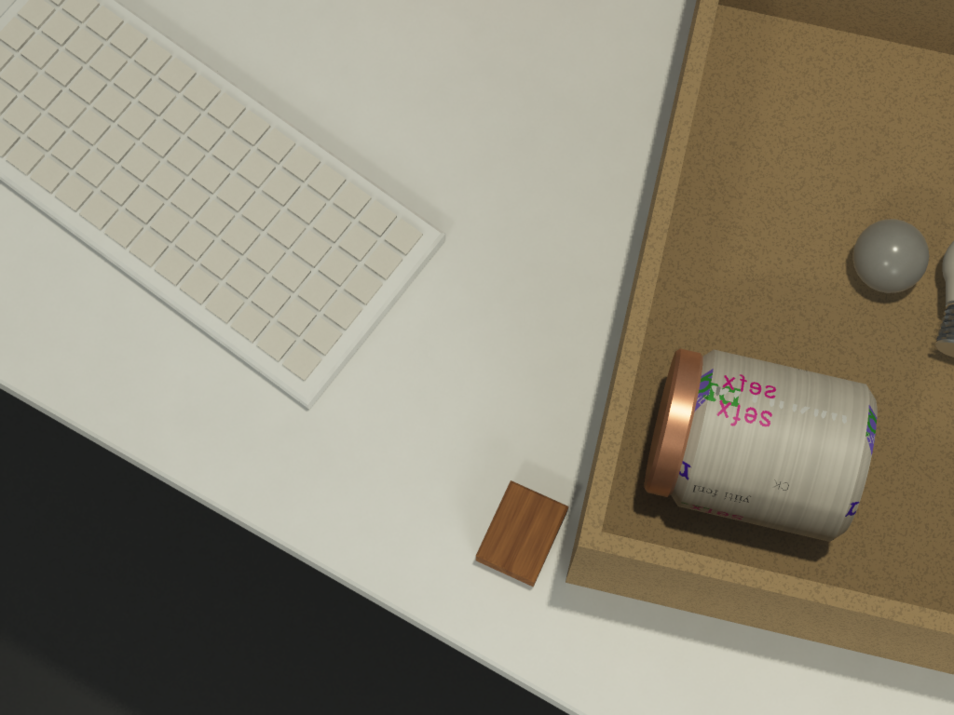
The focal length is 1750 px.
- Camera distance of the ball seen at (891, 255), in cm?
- 99.1 centimetres
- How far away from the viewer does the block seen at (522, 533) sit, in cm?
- 97.1 centimetres
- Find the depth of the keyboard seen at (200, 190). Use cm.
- 102.9 centimetres
